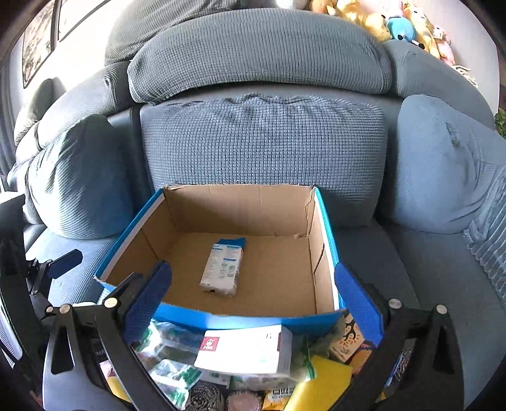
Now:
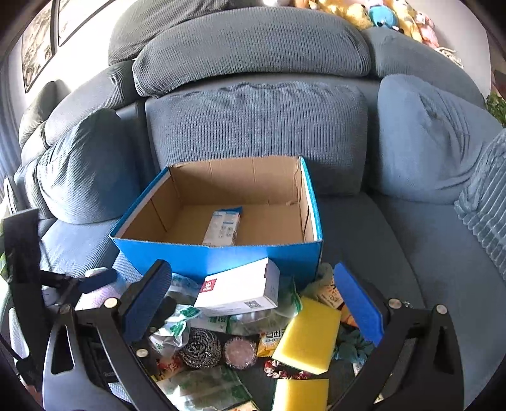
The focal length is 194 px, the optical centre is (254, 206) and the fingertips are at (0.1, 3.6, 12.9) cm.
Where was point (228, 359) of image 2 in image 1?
[231, 410]
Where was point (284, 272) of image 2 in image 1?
[297, 332]
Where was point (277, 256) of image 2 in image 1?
[292, 323]
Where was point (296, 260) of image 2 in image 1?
[311, 324]
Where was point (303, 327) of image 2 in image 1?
[315, 395]
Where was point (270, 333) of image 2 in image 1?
[277, 390]
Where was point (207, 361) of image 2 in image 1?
out of view
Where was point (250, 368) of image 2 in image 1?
out of view
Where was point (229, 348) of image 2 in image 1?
[232, 400]
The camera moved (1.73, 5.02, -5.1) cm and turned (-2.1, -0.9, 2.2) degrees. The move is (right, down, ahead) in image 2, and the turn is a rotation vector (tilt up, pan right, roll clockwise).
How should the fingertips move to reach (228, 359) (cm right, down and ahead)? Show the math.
Match in image 1: (231, 410)
Lens distortion: too large to triangulate
Depth ≈ 19.4 cm
Right of the camera ≈ -3.4 cm
Down from the camera ≈ 20.2 cm
From the fingertips = (right, down, depth) - fingertips = (-3.4, 20.2, 19.4) - (0.1, 3.6, 12.9) = (-3.5, 16.6, 6.5) cm
Between the fingers? no
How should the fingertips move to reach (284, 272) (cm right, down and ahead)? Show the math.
Match in image 1: (297, 332)
Lens distortion: too large to triangulate
Depth ≈ 23.8 cm
Right of the camera ≈ 3.9 cm
Down from the camera ≈ 8.6 cm
From the fingertips = (right, down, depth) - fingertips = (3.9, 8.6, 23.8) - (0.1, 3.6, 12.9) = (3.8, 5.0, 10.9) cm
Between the fingers? no
